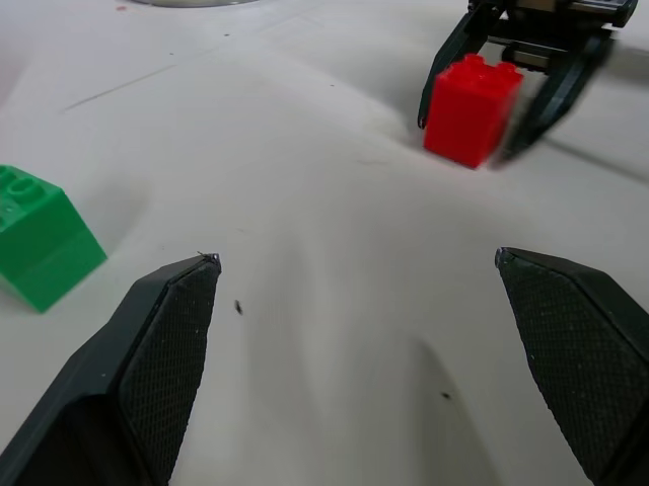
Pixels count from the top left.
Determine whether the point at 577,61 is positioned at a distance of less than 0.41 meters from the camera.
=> Yes
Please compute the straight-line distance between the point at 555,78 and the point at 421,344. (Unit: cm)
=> Just about 15 centimeters.
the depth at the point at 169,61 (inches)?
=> Approximately 11 inches.
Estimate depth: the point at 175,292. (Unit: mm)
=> Its depth is about 74 millimeters.
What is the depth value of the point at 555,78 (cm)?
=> Maybe 19 centimeters.
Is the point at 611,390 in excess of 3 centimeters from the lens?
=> Yes
